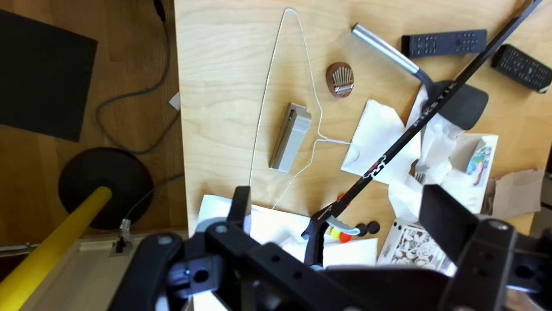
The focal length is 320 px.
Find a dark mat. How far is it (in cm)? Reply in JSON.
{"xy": [41, 74], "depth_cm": 116.0}
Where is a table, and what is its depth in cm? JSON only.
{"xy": [220, 86], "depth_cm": 58.7}
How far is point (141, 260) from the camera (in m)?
0.099
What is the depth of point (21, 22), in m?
1.111
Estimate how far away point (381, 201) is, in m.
0.729
